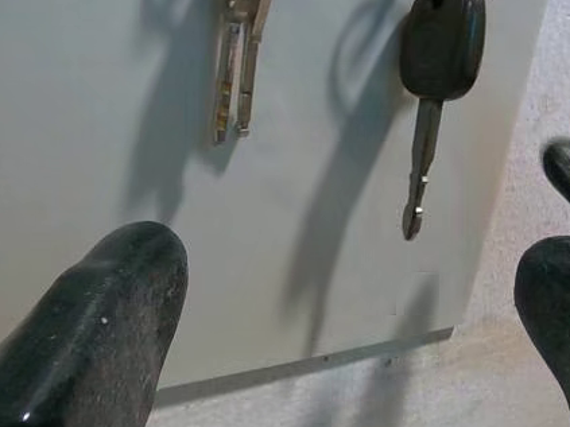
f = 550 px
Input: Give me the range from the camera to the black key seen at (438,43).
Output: I'd estimate 15.8 centimeters.
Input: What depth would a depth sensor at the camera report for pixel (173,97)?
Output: It's 14.5 centimeters away.
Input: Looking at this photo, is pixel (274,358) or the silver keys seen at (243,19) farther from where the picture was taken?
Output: Pixel (274,358) is more distant.
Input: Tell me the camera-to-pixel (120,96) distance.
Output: Somewhere near 13.9 centimeters.
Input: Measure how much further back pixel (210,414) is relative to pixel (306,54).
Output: Pixel (210,414) is 3.8 centimeters farther back.
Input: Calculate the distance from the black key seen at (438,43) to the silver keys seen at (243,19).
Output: 6.1 centimeters
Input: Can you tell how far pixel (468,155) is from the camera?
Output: Close to 20.5 centimeters.
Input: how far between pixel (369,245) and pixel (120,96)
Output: Close to 10.3 centimeters.
